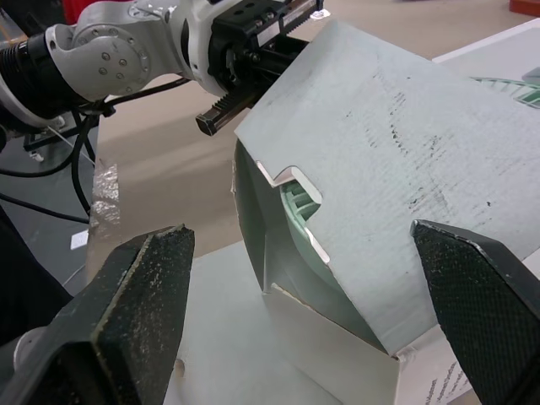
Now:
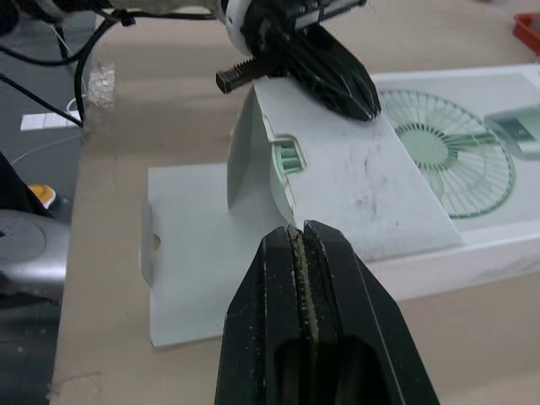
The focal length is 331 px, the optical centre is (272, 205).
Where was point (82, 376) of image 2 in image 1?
out of view
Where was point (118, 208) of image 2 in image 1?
hidden
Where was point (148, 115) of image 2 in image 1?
[153, 194]
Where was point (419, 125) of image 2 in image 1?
hidden
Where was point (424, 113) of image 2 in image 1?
hidden
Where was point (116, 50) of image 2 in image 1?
[119, 144]
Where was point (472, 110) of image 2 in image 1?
[504, 77]
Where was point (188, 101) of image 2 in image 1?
[191, 170]
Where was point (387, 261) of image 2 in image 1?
hidden
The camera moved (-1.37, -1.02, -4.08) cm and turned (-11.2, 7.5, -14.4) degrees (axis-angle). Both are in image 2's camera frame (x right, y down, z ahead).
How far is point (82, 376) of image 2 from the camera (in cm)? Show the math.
In image 1: out of view, so can't triangulate
Estimated depth ≈ 18.4 cm
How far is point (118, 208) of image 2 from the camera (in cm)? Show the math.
In image 1: hidden, so can't triangulate
Estimated depth ≈ 24.8 cm
